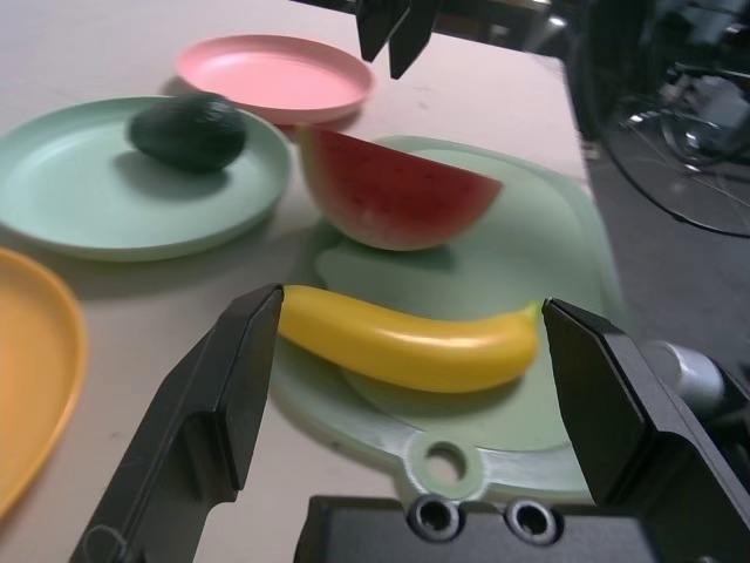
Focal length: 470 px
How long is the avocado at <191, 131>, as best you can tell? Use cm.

7.9 centimeters

